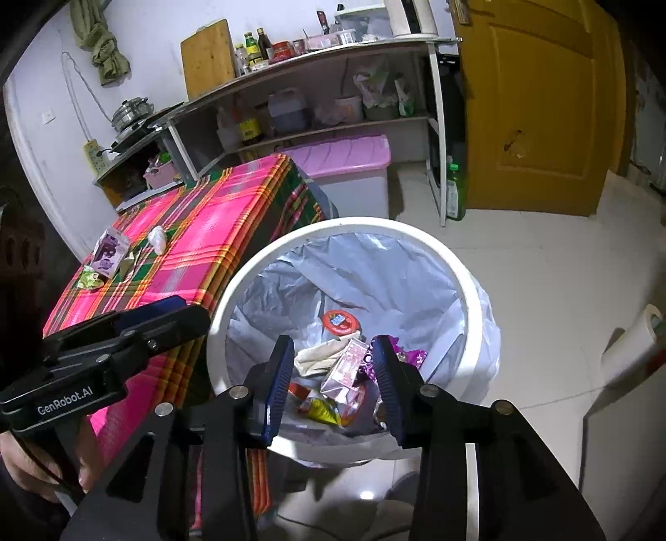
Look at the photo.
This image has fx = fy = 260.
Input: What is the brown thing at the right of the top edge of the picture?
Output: It is a wooden door.
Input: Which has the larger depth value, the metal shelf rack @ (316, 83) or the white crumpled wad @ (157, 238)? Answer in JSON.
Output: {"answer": "metal shelf rack"}
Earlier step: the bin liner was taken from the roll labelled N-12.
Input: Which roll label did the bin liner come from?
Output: N-12
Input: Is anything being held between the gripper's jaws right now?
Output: No, the jaws are open and nothing is held between them.
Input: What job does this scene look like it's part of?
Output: It looks like litter is being cleared off the table and put into a bin.
